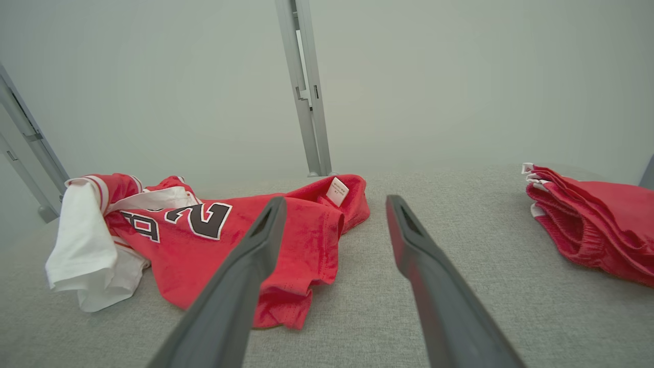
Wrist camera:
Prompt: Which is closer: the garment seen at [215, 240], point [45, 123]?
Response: The garment seen at [215, 240].

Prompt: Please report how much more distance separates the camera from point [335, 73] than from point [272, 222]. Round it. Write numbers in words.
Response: Fifty-seven centimetres.

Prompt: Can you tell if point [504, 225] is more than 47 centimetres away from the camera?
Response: No.

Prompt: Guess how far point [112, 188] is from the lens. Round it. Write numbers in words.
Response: Thirty-one centimetres.

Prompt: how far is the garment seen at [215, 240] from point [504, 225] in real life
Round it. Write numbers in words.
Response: Thirty-four centimetres.

